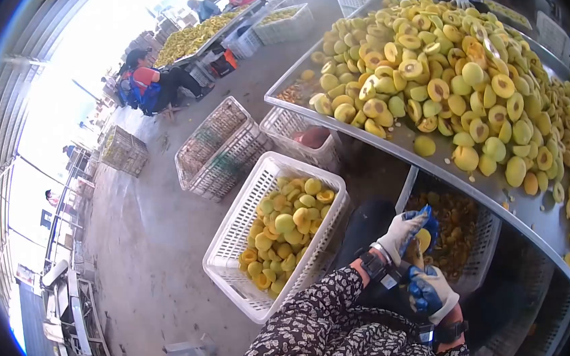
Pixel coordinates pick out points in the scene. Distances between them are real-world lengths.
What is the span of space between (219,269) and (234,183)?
58.3 cm

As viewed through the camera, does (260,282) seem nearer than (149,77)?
Yes

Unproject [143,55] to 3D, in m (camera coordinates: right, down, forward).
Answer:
(-1.316, -1.124, 1.332)

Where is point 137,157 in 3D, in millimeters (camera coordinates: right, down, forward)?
(-1689, -241, 1937)

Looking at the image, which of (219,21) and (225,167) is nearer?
(225,167)

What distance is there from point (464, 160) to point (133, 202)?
8.802ft

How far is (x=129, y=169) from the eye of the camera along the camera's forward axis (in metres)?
1.92

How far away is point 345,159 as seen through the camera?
878 mm

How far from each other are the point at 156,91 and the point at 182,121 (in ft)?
1.49

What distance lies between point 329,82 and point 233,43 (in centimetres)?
171.8

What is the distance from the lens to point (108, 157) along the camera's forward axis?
166.1cm

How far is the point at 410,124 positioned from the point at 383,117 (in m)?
0.08

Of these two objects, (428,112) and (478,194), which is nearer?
(478,194)

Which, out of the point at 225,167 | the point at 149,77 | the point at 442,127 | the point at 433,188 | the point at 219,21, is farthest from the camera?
the point at 219,21

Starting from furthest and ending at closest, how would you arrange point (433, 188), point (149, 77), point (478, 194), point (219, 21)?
1. point (219, 21)
2. point (149, 77)
3. point (433, 188)
4. point (478, 194)

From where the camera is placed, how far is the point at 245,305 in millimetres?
597

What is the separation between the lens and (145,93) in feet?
4.96

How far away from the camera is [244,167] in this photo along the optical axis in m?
1.19

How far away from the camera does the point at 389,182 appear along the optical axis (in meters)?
0.91

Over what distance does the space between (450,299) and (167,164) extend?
222.3cm

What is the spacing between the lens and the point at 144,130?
258.5 centimetres

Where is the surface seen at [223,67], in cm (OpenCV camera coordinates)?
(-62.3, -110.6, 181.6)

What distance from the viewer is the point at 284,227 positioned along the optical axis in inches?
28.23
